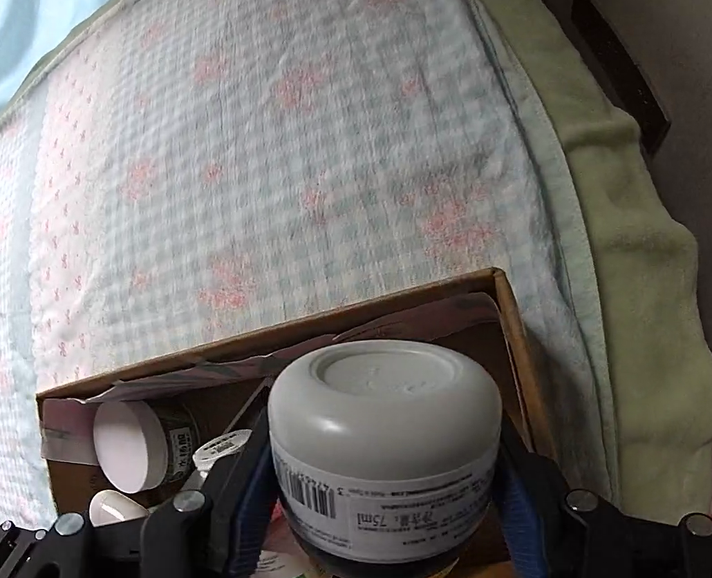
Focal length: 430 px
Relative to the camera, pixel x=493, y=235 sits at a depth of 23.6 cm.
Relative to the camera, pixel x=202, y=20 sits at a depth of 36.5 cm.
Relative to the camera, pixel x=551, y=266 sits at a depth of 21.3 cm.
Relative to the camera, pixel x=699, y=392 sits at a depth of 18.9 cm.
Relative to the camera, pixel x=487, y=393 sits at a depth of 8.7 cm.
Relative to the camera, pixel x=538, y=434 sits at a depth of 12.3 cm.
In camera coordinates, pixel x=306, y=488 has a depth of 7.9 cm.
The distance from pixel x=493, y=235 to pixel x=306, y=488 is 19.5 cm.
